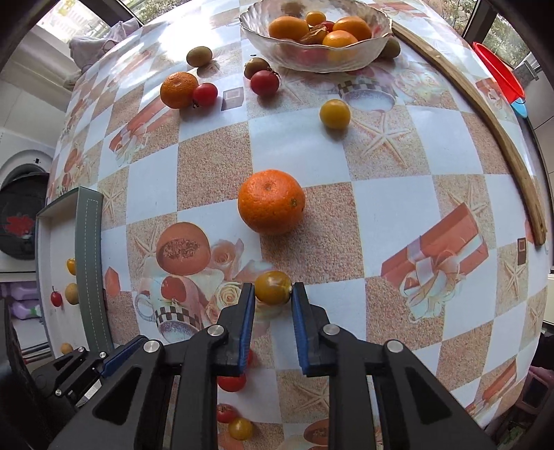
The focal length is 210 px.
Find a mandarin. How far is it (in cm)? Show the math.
Location: (272, 199)
Edge pixels: (238, 201), (305, 201)
Span in the image = 305 - 238 = 67 px
Physical span ≈ 3.7 cm
Distance from the camera = focal length · physical span / span in the image = 210 · 3.7 / 67 = 11.6 cm
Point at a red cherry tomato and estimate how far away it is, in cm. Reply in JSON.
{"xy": [264, 81], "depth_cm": 13.0}
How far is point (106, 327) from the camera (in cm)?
16.5
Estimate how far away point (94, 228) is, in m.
0.169
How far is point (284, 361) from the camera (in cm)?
13.4
